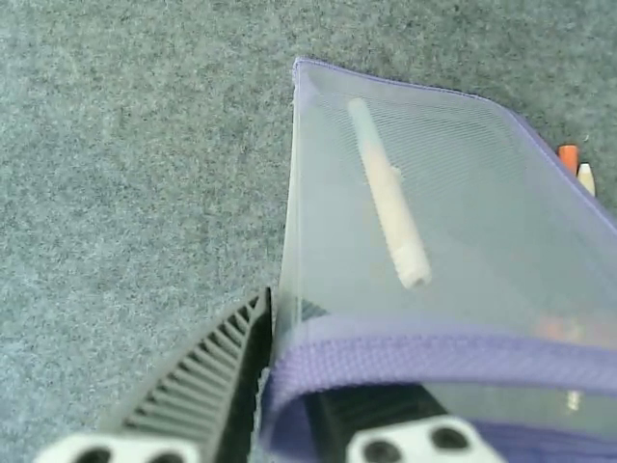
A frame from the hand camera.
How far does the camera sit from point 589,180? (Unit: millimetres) 256 millimetres
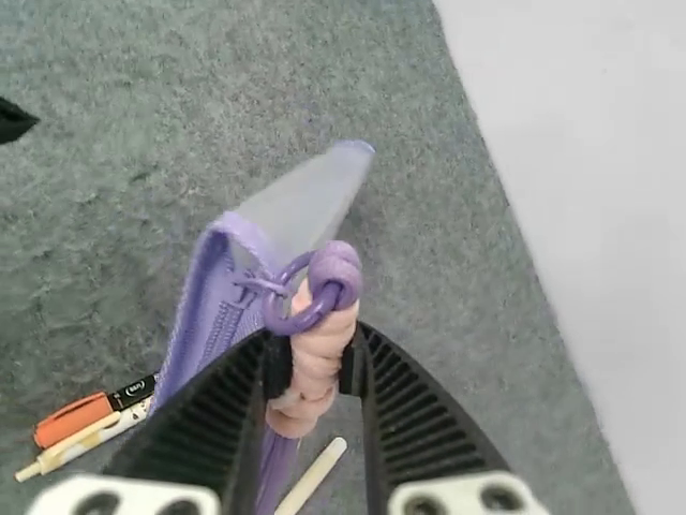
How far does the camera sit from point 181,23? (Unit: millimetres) 358 millimetres
